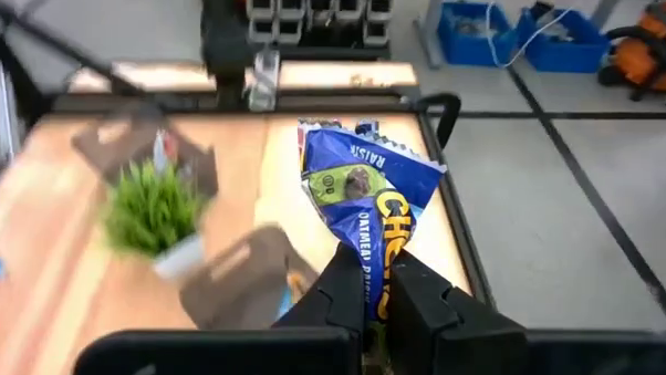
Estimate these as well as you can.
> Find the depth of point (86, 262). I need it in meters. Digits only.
0.49
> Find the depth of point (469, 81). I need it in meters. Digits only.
2.33
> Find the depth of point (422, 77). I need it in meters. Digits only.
2.33
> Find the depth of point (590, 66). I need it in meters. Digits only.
2.43
